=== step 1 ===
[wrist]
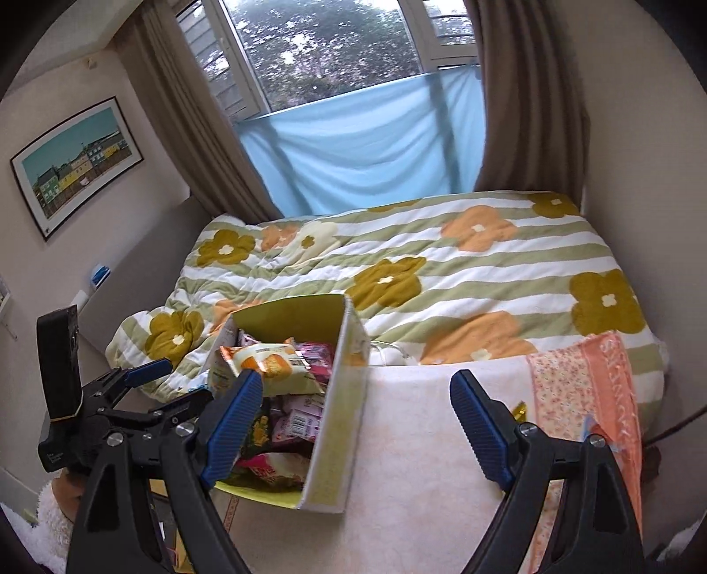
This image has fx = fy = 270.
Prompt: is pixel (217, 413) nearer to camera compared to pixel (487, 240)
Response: yes

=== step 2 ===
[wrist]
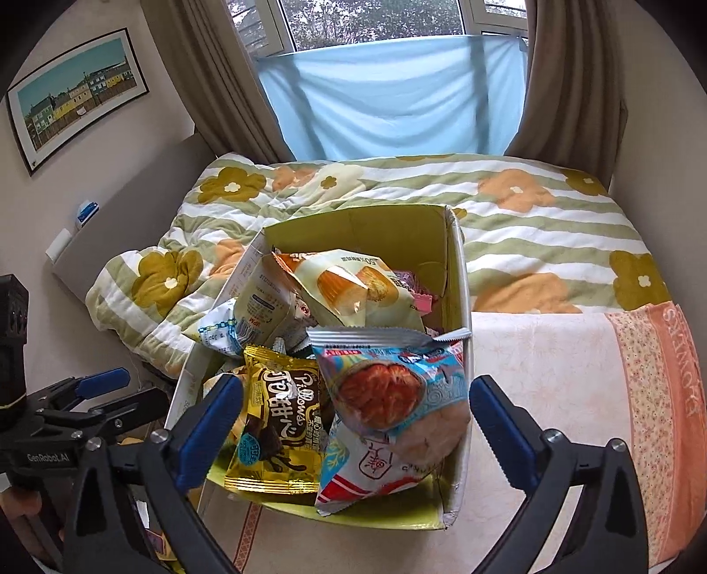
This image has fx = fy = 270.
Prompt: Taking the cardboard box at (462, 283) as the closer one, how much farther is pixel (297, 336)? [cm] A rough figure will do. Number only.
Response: 5

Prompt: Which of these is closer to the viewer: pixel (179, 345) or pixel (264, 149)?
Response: pixel (179, 345)

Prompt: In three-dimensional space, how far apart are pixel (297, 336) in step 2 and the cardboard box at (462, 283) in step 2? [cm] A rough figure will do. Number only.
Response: 16

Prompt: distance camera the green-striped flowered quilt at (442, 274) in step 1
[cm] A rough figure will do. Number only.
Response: 82

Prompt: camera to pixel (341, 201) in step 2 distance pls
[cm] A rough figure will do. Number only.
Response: 94

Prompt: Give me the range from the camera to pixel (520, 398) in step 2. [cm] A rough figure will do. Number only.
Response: 26

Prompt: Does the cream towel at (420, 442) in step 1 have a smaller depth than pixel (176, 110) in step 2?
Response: yes

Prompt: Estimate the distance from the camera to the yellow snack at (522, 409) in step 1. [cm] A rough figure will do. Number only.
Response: 28

